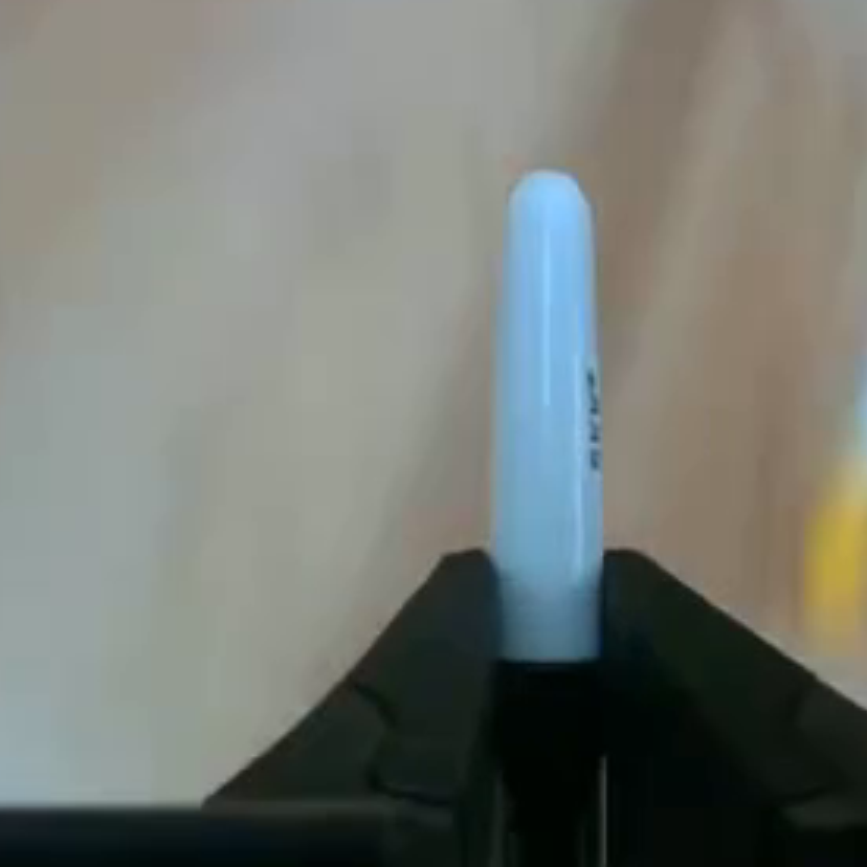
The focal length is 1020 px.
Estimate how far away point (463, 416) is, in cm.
21.9
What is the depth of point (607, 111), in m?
0.267
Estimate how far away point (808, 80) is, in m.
0.289
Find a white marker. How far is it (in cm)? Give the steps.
Location: (548, 545)
Edges: (494, 417), (598, 417)
Size in the image = 598 - 494 = 104 px
Physical size: about 1.1 cm
Depth = focal length * physical size / size in the image = 1020 * 1.1 / 104 = 10.8 cm
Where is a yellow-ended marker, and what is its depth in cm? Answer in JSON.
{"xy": [846, 526], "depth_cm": 22.5}
